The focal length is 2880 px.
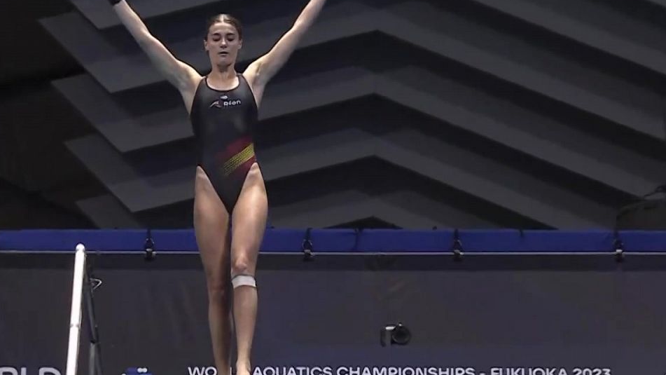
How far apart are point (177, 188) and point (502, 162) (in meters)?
3.14

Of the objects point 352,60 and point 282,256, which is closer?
point 282,256

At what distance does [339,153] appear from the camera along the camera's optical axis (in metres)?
27.2

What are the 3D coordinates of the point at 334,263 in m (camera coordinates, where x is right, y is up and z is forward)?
(0.01, -0.47, 17.90)

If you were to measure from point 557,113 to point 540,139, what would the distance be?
34cm

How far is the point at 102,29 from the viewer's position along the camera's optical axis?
84.6ft

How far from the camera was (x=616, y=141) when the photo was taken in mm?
26973

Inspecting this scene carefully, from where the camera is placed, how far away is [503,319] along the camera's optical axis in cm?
1767

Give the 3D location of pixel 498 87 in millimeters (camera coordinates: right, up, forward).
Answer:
(1543, 925, 26843)

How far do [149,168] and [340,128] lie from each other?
1854 mm

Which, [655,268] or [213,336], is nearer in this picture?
[213,336]

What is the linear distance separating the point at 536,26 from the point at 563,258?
8.10 metres

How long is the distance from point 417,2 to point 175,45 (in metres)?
2.24

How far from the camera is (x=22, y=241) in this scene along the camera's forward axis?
1774 centimetres

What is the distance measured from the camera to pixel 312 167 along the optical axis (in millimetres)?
27177

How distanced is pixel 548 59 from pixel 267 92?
2616 mm

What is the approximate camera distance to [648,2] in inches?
988

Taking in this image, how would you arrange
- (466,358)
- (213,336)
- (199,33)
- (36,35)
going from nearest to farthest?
(213,336) < (466,358) < (199,33) < (36,35)

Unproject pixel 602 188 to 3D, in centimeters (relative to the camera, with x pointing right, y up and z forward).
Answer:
(258, -1, 2769)

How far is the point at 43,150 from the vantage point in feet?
131

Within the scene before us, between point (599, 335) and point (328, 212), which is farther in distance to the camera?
point (328, 212)

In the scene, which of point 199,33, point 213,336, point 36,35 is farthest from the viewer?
point 36,35

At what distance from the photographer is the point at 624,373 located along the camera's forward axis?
57.0ft
